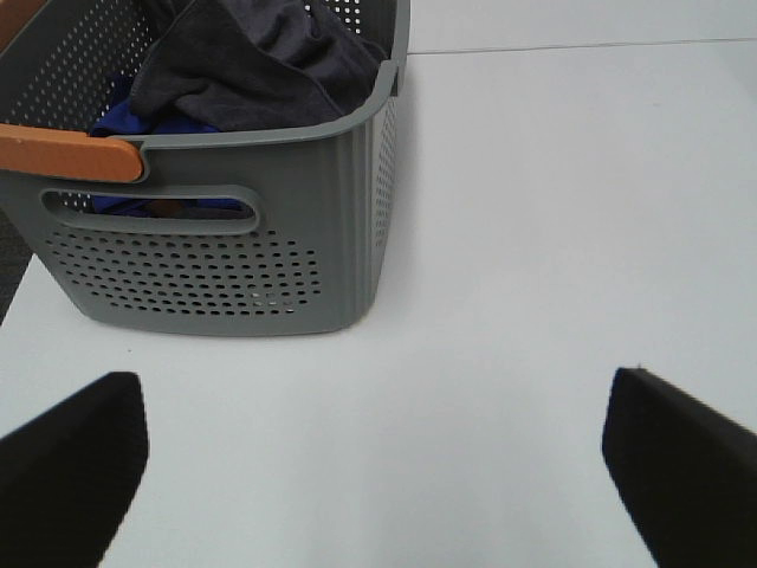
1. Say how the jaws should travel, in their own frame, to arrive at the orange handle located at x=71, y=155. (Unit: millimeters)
left by 147, up by 17, forward by 189
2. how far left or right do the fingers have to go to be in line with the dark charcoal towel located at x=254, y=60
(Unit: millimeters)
left by 91
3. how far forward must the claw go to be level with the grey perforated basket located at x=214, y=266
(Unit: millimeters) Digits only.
238
